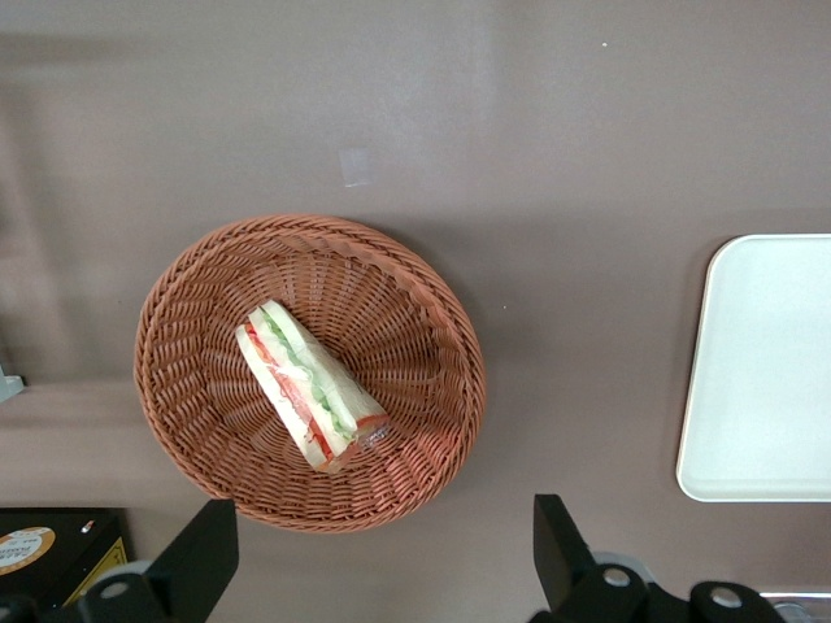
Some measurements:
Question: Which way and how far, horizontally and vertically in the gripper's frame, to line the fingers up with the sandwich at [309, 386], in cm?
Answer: It's 7.0 cm left and 3.5 cm down.

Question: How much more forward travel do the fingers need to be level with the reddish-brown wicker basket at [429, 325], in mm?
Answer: 285 mm or so.

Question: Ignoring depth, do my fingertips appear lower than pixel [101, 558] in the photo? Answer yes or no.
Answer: No.

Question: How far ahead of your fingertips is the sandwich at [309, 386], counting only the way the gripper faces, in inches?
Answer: 8.5 in or so.

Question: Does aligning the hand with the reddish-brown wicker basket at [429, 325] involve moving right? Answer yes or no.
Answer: Yes.

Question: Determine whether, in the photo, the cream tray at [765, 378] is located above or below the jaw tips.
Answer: The cream tray at [765, 378] appears above the jaw tips in the photo.

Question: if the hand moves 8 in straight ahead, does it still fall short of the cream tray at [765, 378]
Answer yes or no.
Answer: Yes.

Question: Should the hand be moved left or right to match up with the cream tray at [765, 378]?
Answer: Right!

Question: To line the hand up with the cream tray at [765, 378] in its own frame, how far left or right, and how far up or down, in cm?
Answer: Move 33.3 cm right and 5.2 cm down.

